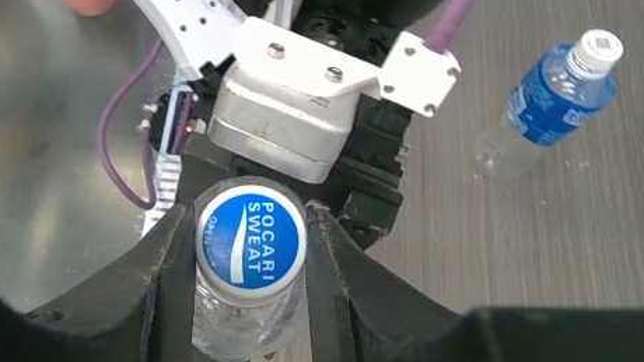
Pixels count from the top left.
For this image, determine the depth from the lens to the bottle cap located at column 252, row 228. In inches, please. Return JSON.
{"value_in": 5.3}
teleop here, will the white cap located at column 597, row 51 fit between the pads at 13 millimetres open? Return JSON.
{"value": false}
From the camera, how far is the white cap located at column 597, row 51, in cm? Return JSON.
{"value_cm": 40.0}
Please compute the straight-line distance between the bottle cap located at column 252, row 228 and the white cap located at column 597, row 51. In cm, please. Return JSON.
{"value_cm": 37.4}
